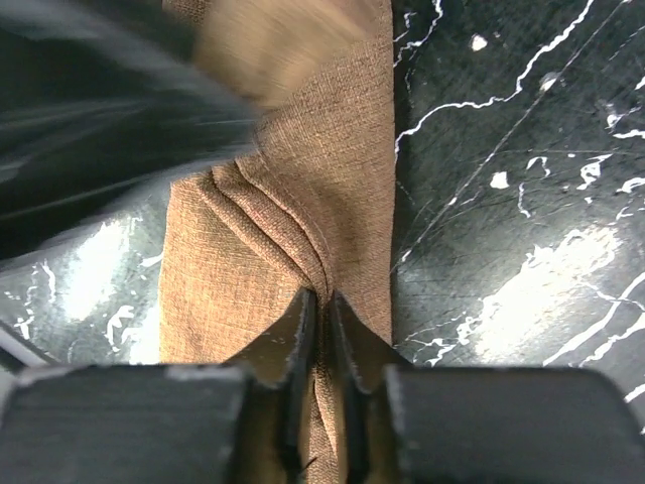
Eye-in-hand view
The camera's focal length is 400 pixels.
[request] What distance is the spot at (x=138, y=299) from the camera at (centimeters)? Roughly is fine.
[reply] 22cm
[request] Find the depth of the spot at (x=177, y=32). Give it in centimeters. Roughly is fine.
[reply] 12cm
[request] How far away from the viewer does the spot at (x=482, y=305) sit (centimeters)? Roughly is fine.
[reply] 17cm
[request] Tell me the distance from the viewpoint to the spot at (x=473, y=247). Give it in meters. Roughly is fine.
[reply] 0.16m
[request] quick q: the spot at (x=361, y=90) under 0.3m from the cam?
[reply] yes
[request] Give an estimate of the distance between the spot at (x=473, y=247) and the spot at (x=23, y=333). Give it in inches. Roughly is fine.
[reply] 11in
